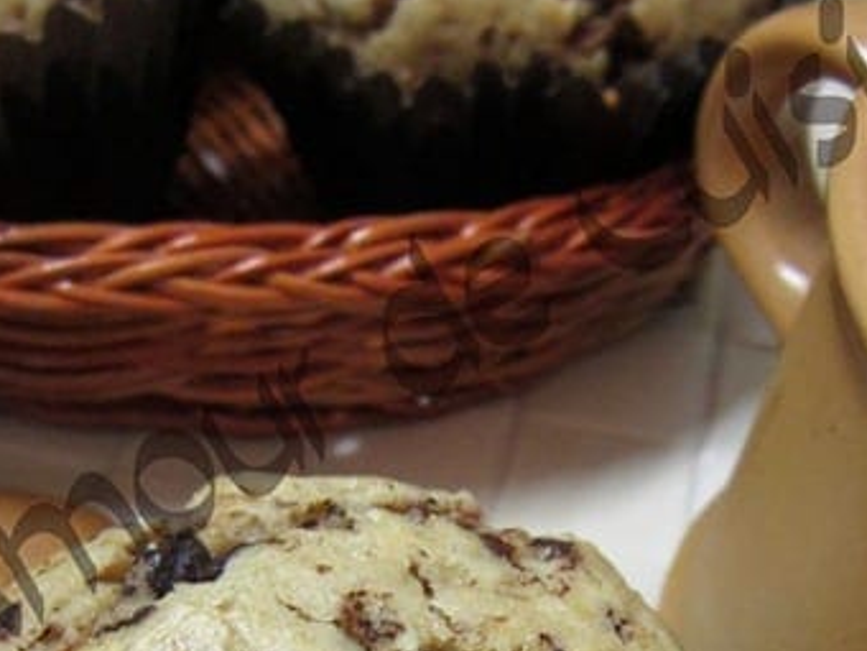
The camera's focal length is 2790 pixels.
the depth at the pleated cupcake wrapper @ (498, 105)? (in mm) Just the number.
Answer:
298
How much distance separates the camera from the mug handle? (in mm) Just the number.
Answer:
287
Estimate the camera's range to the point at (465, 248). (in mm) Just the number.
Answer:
291
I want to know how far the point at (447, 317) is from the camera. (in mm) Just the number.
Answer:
299
